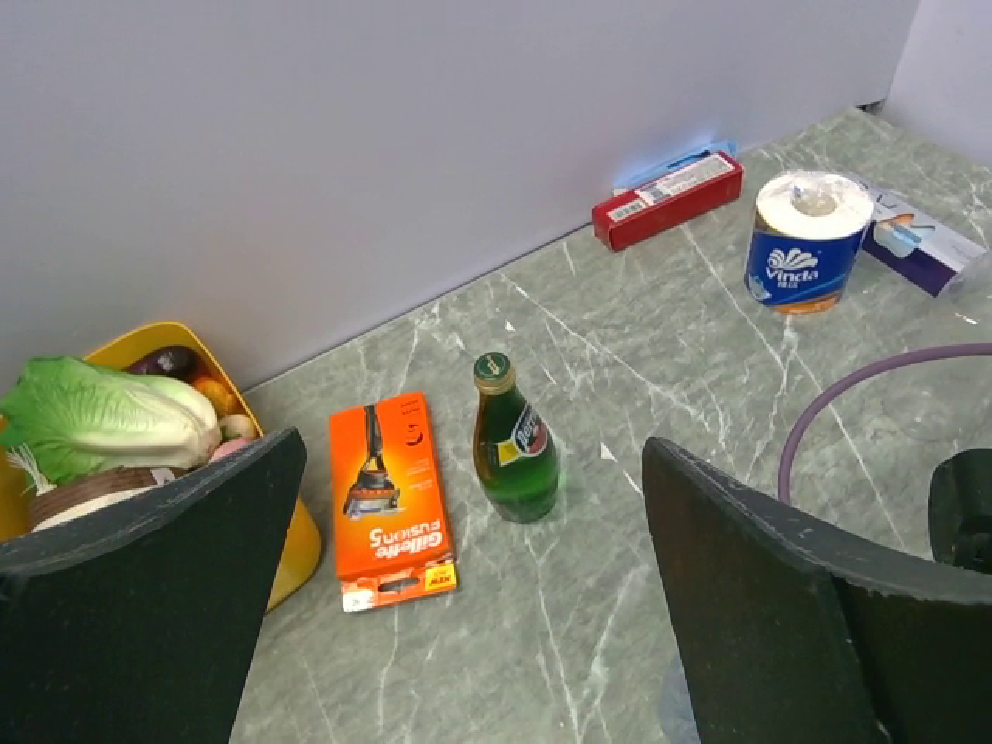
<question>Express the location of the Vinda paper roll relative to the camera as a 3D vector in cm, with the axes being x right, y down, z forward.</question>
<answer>(29.1, -12.7, 56.2)</answer>
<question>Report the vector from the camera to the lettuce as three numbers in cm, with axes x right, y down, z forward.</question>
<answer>(-31.9, 3.7, 48.8)</answer>
